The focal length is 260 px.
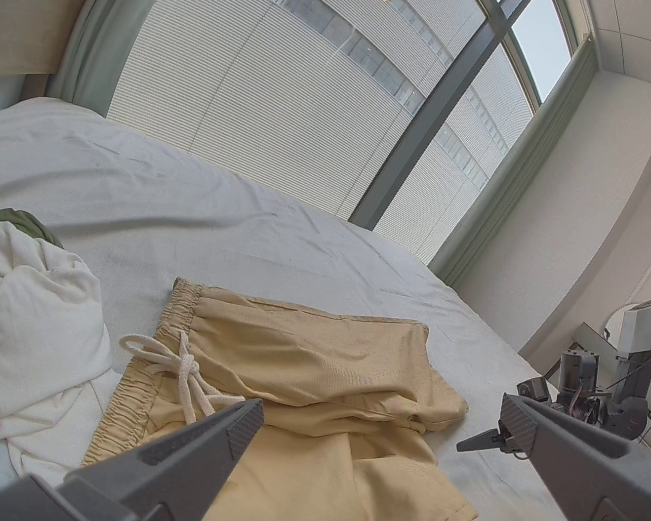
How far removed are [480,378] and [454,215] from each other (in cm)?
149.3

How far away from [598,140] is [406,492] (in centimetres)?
261.0

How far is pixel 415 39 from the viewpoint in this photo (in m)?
1.060

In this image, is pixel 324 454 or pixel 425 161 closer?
pixel 324 454

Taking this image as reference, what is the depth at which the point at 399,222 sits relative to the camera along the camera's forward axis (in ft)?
5.213

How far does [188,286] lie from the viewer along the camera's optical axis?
28.5 centimetres

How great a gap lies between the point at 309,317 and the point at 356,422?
199 mm

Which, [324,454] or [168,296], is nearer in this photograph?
[324,454]

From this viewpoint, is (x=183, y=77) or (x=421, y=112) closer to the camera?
(x=183, y=77)

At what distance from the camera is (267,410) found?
0.211 meters

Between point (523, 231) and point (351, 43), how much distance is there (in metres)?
1.763

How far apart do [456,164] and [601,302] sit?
190.2 centimetres

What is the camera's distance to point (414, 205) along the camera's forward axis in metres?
1.555

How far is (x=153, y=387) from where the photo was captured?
16.8 cm

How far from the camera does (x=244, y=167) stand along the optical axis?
3.853ft

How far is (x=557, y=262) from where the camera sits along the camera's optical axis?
1375 millimetres

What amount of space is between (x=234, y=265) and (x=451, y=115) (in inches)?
59.40

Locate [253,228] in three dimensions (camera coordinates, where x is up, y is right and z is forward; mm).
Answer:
(76, -170, 606)

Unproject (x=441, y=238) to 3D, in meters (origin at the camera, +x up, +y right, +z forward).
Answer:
(0.173, 0.868, 1.802)

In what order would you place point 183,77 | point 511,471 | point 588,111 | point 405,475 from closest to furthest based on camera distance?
point 405,475 → point 511,471 → point 183,77 → point 588,111

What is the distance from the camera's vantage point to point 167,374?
0.184 meters

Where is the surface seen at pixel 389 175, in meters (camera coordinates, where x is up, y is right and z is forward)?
(0.490, 0.353, 1.385)

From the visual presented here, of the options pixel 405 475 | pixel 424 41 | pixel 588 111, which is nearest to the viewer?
pixel 405 475
